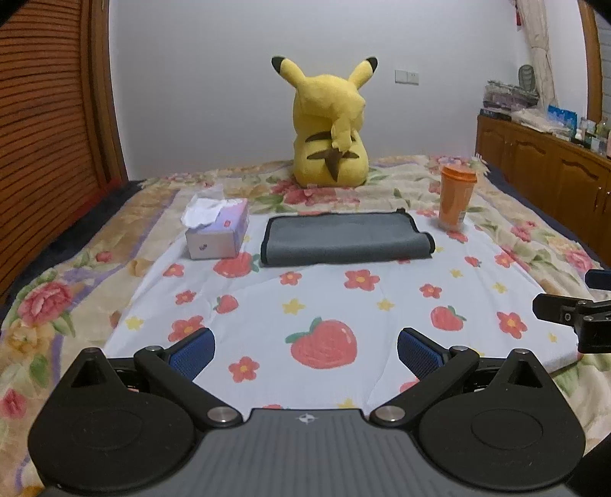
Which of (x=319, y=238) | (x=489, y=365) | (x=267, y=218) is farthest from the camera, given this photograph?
(x=267, y=218)

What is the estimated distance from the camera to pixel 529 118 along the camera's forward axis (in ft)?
3.62

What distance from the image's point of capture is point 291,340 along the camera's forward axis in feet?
1.06

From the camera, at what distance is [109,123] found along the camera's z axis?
1.33 metres

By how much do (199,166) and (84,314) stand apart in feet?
5.15

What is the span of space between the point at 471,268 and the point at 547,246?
33.3cm

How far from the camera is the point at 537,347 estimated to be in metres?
0.27

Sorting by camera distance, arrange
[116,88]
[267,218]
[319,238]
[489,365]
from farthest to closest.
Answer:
[116,88] > [267,218] > [319,238] > [489,365]

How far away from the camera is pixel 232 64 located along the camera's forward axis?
135.0 centimetres

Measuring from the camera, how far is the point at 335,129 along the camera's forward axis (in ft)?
2.32

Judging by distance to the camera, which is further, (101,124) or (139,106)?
(139,106)

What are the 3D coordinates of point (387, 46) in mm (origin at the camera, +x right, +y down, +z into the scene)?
(488, -1361, 1335)

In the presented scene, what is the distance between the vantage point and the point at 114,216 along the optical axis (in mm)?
638

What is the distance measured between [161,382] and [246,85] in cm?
179.7

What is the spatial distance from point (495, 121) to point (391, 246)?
5.614 ft

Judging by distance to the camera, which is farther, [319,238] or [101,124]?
[101,124]

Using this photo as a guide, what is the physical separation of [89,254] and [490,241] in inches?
33.96

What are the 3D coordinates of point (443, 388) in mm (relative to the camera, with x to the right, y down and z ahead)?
(38, 35, 69)

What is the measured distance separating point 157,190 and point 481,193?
1.07m

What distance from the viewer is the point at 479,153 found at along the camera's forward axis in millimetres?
1686

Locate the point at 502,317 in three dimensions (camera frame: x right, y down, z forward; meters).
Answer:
(0.271, 0.074, 0.326)

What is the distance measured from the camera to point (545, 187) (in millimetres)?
1097

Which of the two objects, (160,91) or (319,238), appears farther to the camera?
(160,91)
